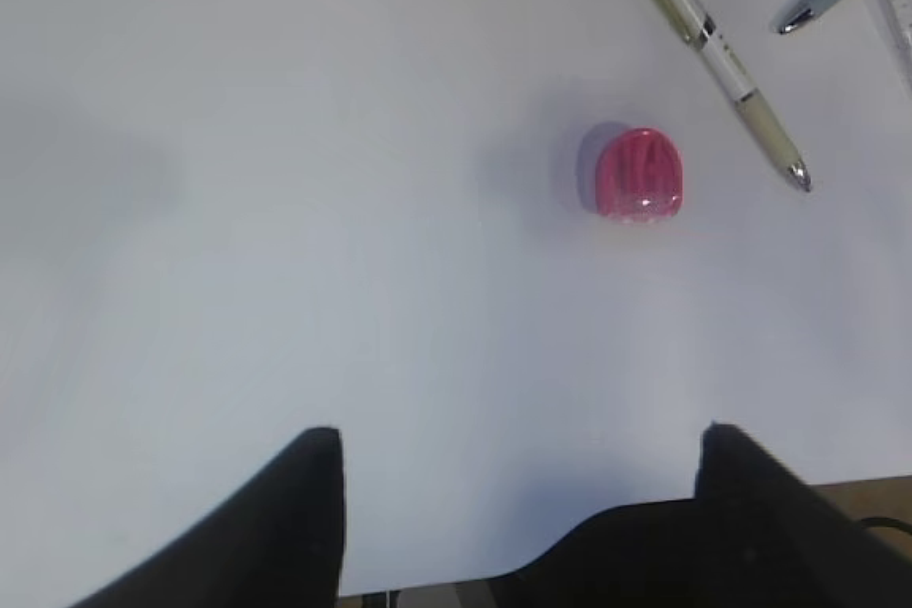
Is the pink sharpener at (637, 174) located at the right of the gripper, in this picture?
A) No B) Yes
B
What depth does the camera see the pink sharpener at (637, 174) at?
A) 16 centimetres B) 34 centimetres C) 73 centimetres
B
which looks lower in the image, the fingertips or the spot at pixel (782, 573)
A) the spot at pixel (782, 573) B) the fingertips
A
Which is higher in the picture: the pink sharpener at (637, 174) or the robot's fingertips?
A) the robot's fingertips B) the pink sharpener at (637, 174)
B
